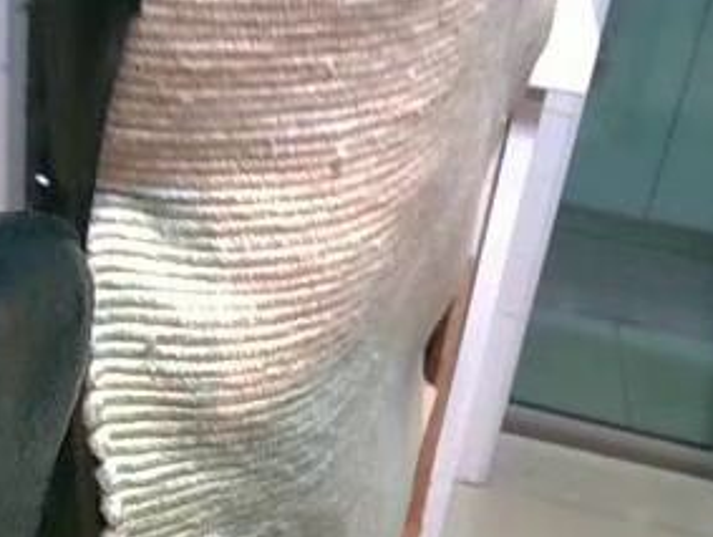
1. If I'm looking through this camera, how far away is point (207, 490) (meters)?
0.134 m
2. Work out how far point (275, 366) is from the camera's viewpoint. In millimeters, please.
135 mm
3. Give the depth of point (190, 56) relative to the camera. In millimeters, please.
109 mm
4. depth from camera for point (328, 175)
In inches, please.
5.1 in
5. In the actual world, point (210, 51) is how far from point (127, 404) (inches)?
1.6 in
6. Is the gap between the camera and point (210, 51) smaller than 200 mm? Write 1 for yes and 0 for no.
1
